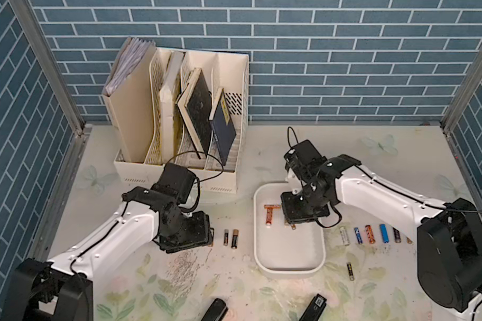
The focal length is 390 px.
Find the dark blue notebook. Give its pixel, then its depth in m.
(224, 135), 1.044 m
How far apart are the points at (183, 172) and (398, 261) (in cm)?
57.9
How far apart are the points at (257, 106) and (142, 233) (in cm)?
73.4
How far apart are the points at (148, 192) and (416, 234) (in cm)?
41.9
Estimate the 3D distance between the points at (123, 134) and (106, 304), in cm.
39.2
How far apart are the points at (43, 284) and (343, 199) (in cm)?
46.8
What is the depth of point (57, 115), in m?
1.15
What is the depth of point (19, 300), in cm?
44.5
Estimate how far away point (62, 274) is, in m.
0.47
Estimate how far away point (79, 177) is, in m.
1.11
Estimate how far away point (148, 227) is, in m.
0.60
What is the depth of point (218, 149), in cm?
106.0
